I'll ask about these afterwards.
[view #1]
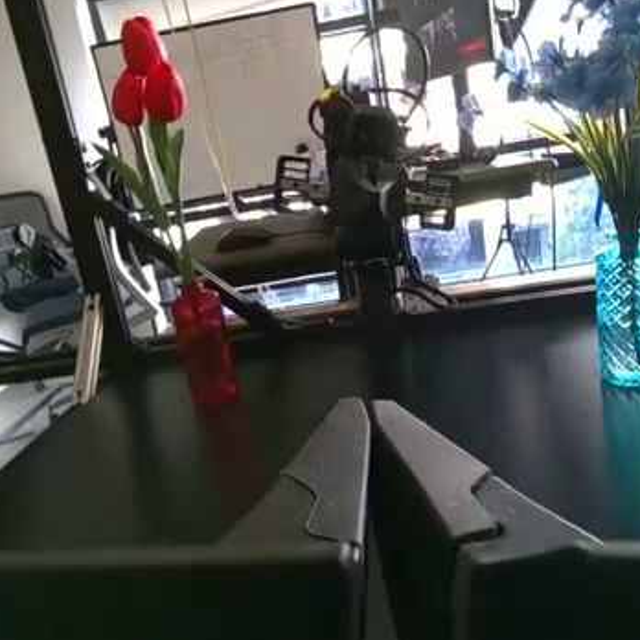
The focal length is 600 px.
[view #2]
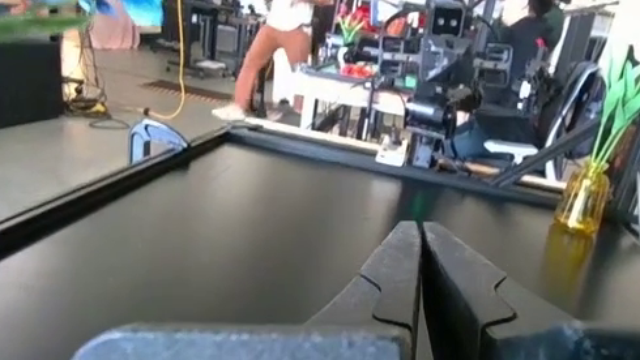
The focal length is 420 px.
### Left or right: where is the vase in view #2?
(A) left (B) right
(B)

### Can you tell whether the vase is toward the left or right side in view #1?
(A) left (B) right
(A)

